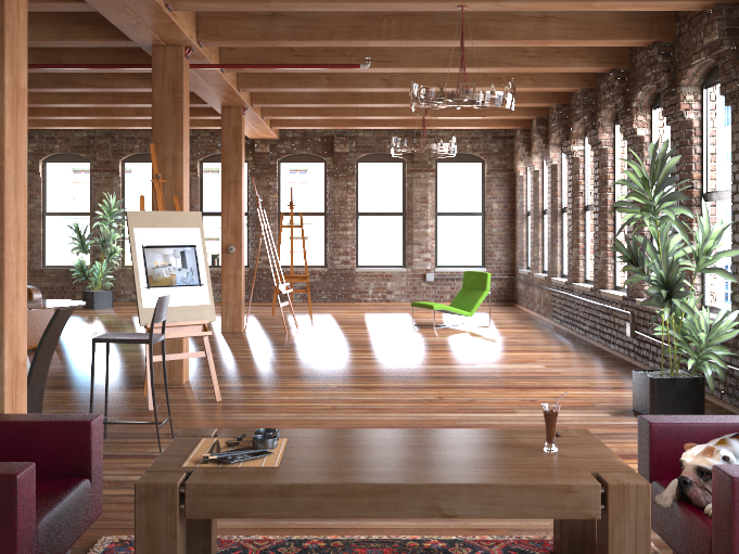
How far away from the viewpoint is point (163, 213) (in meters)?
7.94

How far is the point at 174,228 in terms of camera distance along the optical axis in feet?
26.2

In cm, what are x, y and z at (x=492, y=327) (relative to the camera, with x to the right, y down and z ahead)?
(175, 72, 1385)

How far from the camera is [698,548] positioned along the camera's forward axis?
3534mm

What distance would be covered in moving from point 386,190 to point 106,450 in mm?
12380

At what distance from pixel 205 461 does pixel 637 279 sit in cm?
473

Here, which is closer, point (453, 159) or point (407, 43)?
point (407, 43)

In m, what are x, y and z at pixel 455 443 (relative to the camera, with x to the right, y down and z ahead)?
(0.34, 0.67, 3.90)

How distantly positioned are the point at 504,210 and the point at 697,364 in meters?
10.8

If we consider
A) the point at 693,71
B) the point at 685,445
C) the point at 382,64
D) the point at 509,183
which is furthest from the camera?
the point at 509,183

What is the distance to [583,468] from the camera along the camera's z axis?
3.50 metres

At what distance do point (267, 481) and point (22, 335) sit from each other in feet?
5.97

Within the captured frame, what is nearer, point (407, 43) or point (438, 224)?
point (407, 43)

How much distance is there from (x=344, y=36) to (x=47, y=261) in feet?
37.0

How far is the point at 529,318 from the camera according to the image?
15.4 m

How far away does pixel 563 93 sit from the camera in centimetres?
1303

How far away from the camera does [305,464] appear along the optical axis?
3.55m

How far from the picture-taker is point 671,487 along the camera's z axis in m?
3.79

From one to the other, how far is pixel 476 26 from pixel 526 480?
19.9 feet

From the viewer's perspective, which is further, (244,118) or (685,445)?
(244,118)

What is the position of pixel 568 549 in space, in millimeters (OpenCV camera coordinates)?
(825, 1130, 4076)

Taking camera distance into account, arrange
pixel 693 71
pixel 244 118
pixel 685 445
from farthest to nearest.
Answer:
pixel 244 118, pixel 693 71, pixel 685 445

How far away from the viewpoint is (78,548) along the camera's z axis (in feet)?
14.1
